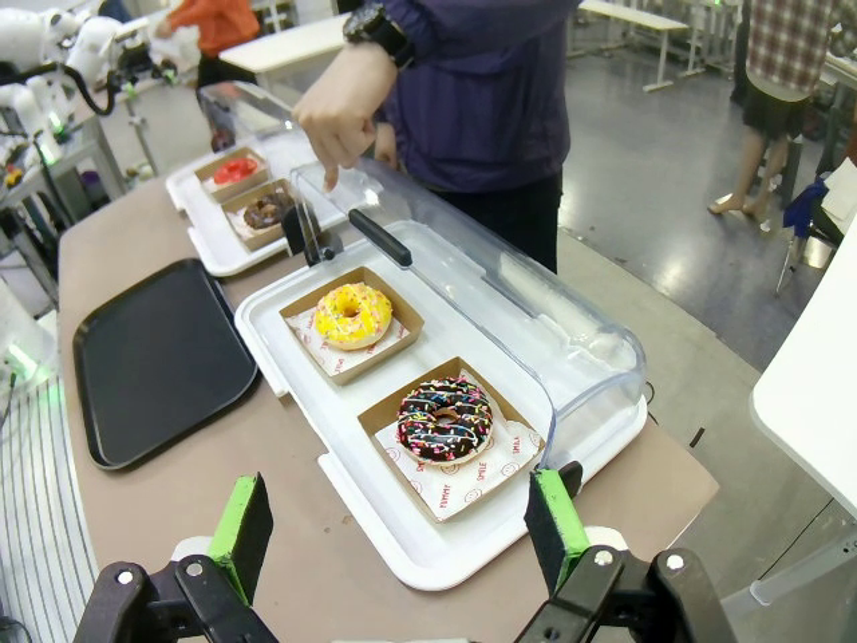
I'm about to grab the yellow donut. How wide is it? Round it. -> 9 cm
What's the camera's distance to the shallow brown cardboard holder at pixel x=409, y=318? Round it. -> 57 cm
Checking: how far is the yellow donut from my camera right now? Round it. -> 60 cm
